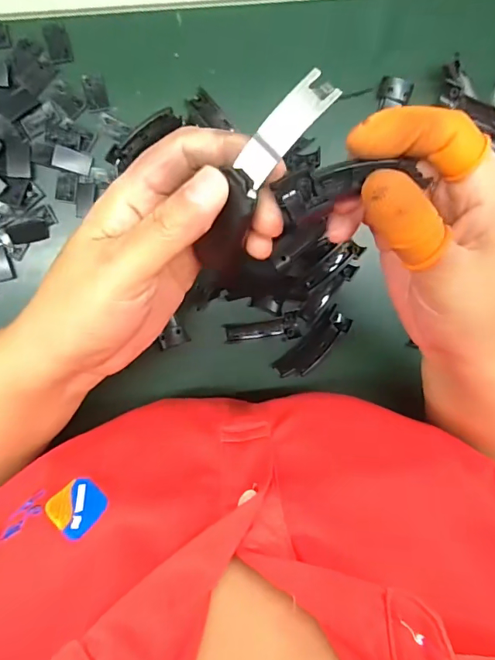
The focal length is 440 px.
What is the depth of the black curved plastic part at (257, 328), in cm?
36.2
